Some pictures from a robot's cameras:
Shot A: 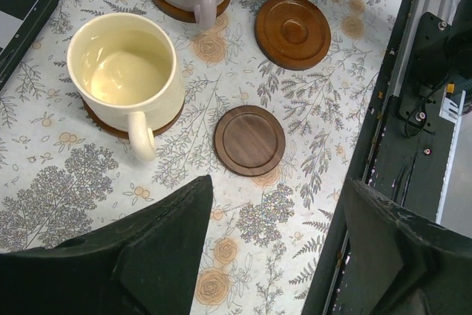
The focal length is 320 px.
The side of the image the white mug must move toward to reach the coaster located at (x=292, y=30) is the right.
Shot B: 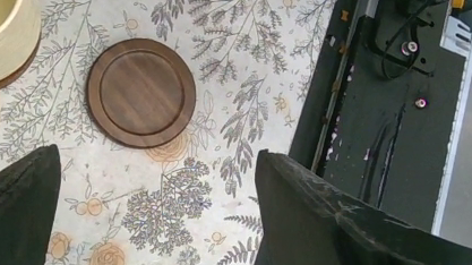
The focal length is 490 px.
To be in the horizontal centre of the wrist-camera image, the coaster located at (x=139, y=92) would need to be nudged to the right.
